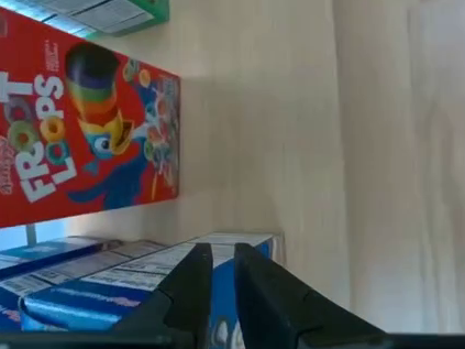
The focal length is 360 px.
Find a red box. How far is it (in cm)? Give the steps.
Location: (43, 115)
Endpoints: (38, 23), (52, 218)
Size in pixels = sqrt((52 - 38)^2 + (218 - 23)^2) = 196 px
Physical size: about 7.1 cm
Depth = focal length * physical size / size in pixels = 360 * 7.1 / 196 = 13.0 cm
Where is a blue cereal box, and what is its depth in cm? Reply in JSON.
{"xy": [85, 304], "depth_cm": 10.7}
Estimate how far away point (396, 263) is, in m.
0.198
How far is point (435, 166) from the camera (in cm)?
18.5
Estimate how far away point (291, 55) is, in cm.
17.5
